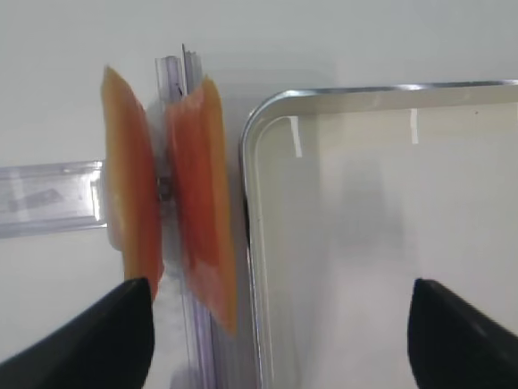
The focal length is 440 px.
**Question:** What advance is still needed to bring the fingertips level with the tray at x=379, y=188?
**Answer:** 5.5 inches

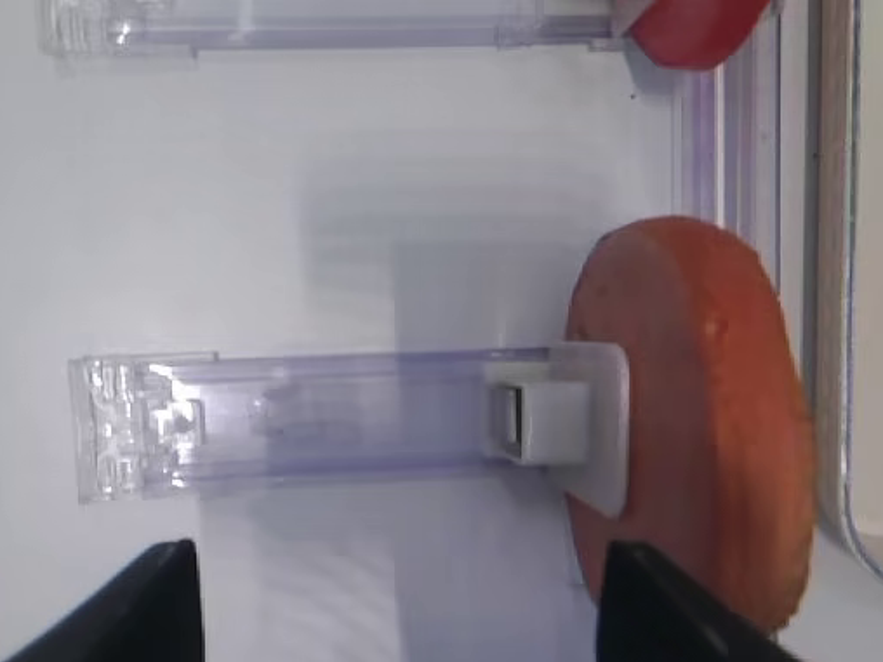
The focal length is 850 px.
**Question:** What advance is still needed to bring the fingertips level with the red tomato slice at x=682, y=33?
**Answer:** 4.0 inches

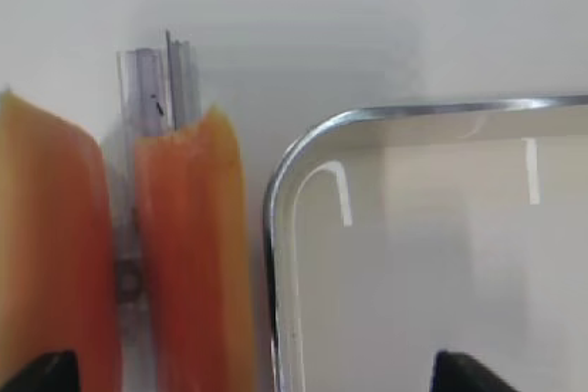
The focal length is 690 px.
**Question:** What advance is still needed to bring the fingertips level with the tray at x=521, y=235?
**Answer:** 4.1 inches

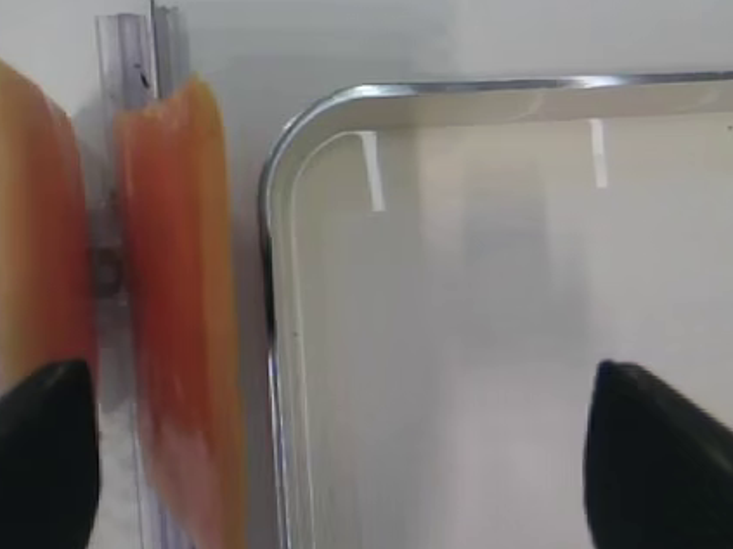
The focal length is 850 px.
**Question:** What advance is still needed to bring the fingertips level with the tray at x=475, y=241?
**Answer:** 4.9 inches

